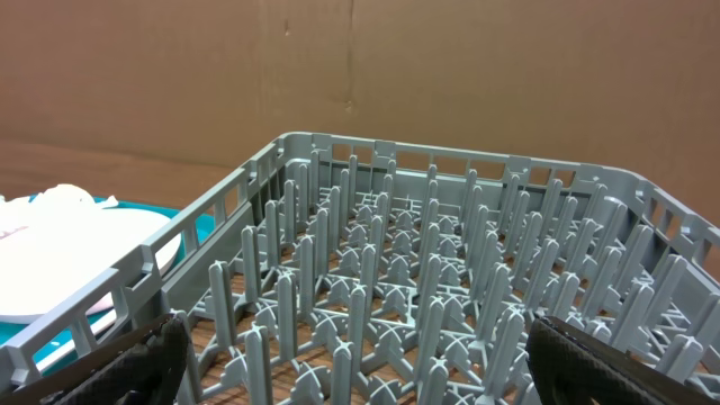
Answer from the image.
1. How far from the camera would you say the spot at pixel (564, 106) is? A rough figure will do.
Approx. 52 cm.
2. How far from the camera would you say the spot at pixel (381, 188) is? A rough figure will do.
Approx. 54 cm.
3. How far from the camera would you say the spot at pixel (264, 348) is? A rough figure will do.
Approx. 21 cm.
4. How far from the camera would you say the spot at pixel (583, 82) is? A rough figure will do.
Approx. 50 cm.
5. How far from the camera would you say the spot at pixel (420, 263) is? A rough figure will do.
Approx. 40 cm.
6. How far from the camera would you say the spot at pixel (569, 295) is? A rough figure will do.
Approx. 28 cm.
